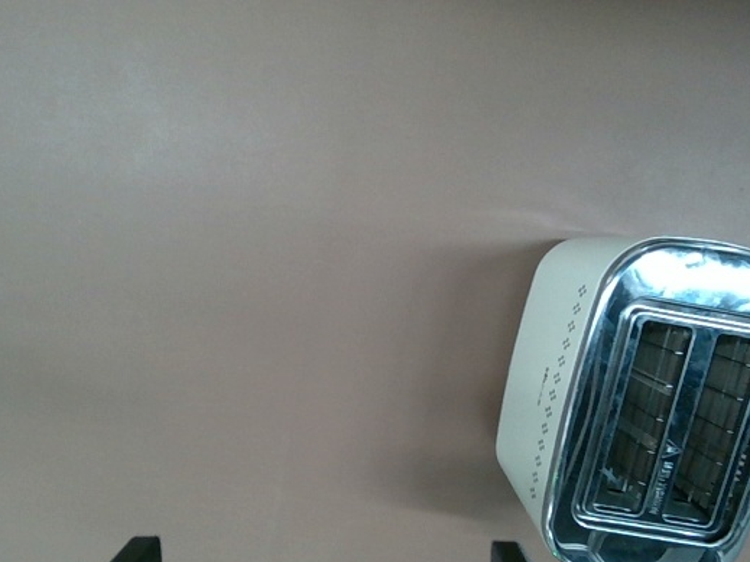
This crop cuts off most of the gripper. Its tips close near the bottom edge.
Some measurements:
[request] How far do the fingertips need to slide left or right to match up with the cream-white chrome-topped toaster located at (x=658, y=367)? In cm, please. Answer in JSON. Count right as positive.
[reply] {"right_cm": 22.2}
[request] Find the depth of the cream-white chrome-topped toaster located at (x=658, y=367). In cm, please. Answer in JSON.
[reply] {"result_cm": 40.0}
